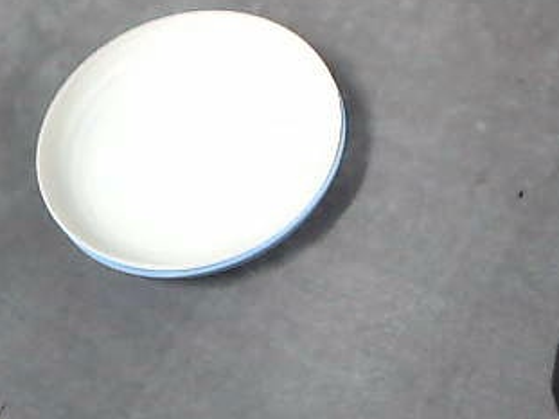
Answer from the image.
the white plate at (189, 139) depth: 546 mm
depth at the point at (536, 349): 430 mm
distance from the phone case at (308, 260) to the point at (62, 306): phone case not visible
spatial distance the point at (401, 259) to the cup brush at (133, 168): no cup brush visible
